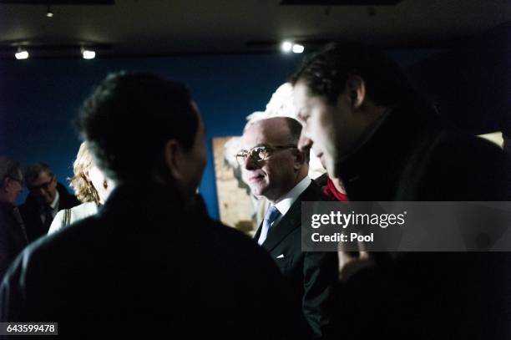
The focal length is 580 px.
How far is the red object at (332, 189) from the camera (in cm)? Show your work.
Opposite edges: (326, 180), (347, 201)
True span ≈ 12.3 cm
Apparent span = √((347 − 326)² + (201 − 180)²) = 30 px
Distance = focal length × true span ÷ apparent span = 580 × 12.3 ÷ 30 = 237.8 cm
